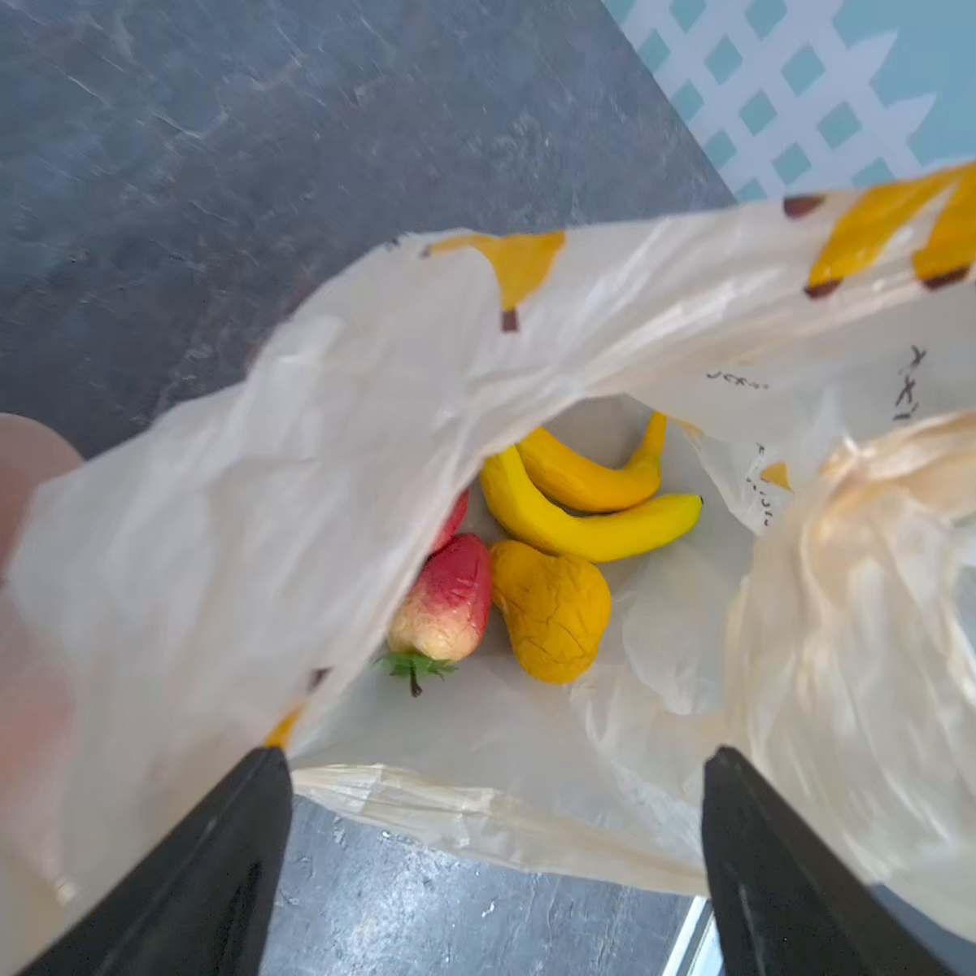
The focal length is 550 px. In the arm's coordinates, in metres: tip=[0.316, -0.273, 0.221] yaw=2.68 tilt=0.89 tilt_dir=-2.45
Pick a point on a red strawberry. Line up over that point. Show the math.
Red strawberry: at (440, 618)
Where the gripper would land: (297, 711)
Offset right in the image ≈ 0.056 m
Offset up in the image ≈ 0.040 m
Image right, in the arm's axes = (cos(yaw), sin(yaw)) = (cos(2.68), sin(2.68)) = (-0.895, 0.445)
Image up, in the arm's axes = (-sin(yaw), cos(yaw)) = (-0.445, -0.895)
Move = offset right * image right + offset up * image up = 0.056 * (-0.895, 0.445) + 0.040 * (-0.445, -0.895) = (-0.068, -0.011) m
Goal = tip + move = (0.316, -0.273) + (-0.068, -0.011) = (0.248, -0.284) m
Distance to move = sqrt((-0.068)^2 + (-0.011)^2) = 0.069 m
Lined up already (within 0.02 m)? 0.069 >= 0.02, so no
